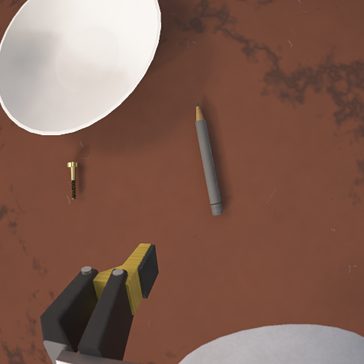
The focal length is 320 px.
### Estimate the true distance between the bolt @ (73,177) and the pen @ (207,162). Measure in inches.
5.2

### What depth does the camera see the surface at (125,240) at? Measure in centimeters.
29.8

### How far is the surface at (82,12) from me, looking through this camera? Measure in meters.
0.311

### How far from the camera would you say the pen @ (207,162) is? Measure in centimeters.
27.9

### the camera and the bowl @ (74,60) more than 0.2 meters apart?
Yes

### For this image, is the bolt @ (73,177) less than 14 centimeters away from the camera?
No

